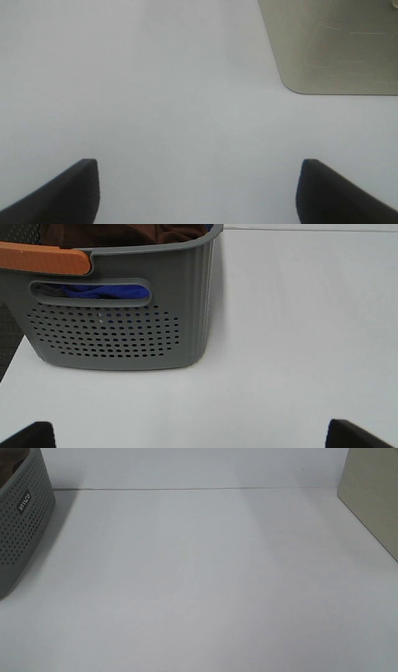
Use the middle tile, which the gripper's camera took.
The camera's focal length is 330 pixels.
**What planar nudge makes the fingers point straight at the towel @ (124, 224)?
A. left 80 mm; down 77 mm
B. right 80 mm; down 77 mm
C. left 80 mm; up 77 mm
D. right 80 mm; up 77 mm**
C

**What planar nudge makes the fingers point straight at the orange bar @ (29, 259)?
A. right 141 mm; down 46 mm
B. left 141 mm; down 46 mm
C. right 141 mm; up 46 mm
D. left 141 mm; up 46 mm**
D

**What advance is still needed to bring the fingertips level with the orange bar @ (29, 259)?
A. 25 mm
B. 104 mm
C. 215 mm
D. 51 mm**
C

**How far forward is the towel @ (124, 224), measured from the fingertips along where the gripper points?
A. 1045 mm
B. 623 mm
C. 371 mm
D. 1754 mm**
C

